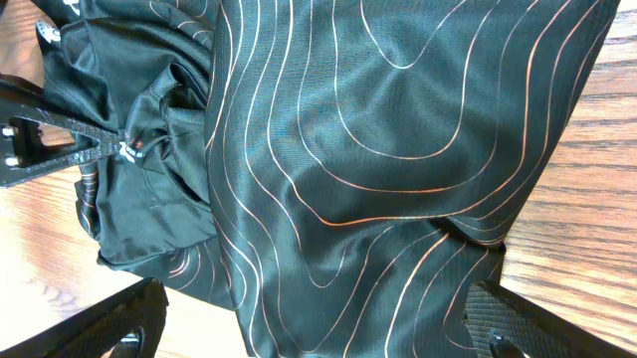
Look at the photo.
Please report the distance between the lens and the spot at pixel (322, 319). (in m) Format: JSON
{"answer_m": 0.18}
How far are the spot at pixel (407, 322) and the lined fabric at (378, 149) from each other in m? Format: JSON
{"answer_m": 0.09}
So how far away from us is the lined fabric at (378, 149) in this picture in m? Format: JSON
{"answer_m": 0.14}
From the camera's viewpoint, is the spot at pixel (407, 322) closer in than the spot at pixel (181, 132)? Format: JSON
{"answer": true}
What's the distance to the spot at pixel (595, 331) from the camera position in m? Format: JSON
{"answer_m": 0.15}
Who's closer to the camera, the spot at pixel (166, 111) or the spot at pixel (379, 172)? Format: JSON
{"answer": "spot at pixel (379, 172)"}
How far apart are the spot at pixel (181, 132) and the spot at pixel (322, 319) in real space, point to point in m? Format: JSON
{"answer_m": 0.14}
